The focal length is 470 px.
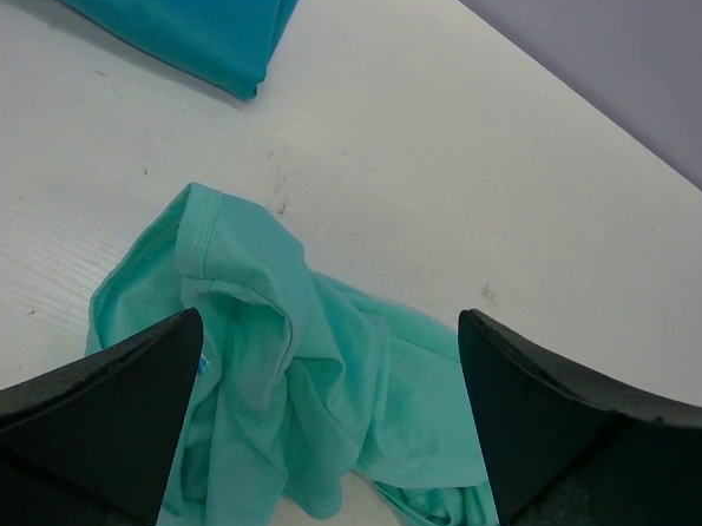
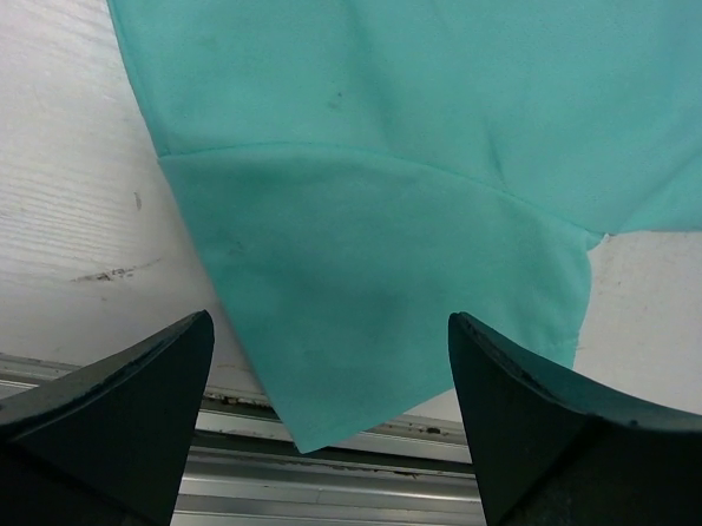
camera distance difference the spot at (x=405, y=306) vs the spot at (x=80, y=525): 0.122 metres.
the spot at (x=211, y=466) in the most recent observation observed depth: 0.199 metres.
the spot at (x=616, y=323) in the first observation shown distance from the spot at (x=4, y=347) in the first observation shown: 0.505 metres.
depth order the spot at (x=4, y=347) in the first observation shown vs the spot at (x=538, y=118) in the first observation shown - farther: The spot at (x=538, y=118) in the first observation shown.
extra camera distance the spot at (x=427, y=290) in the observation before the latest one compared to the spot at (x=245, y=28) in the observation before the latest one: 0.062 metres.
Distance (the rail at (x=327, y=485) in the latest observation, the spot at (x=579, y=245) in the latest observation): 0.160 metres.
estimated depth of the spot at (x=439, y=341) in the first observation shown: 0.342 metres.
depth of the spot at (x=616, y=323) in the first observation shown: 0.460 metres.
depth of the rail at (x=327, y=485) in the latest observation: 0.216 metres.
